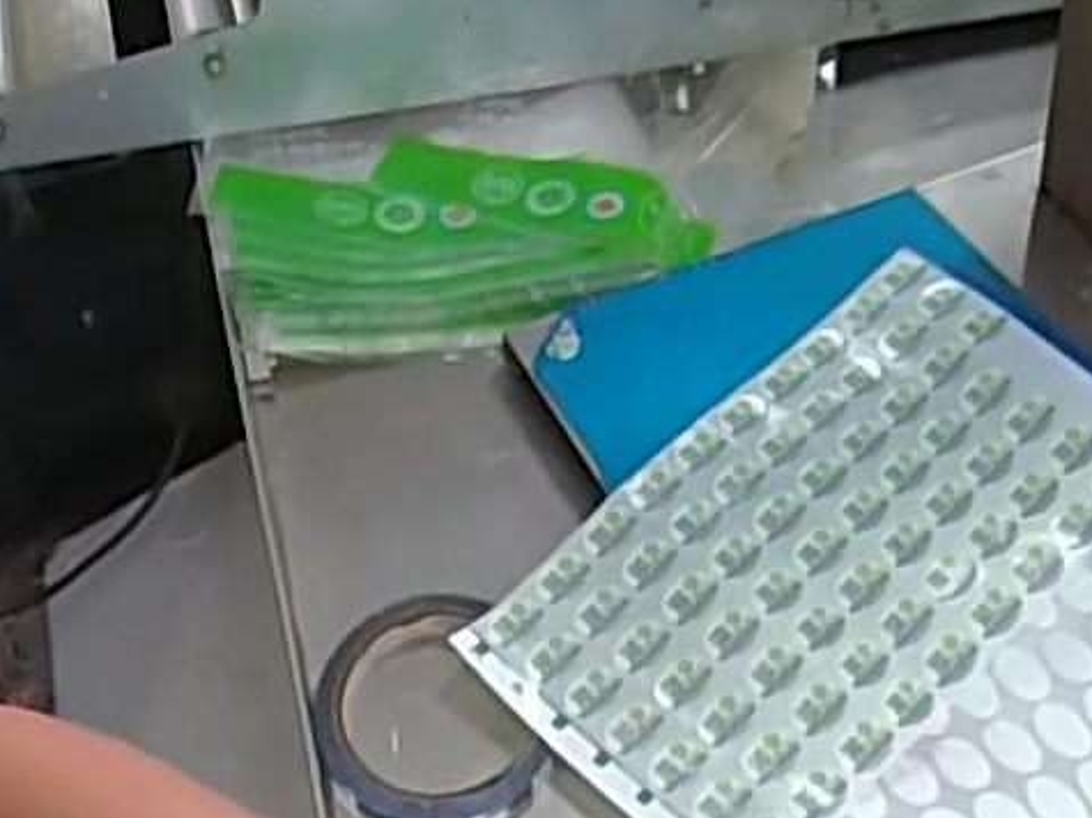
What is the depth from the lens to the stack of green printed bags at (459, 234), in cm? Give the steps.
Opposite edges: (231, 297), (712, 227)
Real size across the view ≈ 22.3 cm
Size in pixels = sqrt((712 - 231)^2 + (297 - 227)^2) = 486 px
Focal length ≈ 1530 px
Distance = focal length * real size / size in pixels = 1530 * 22.3 / 486 = 70.2 cm
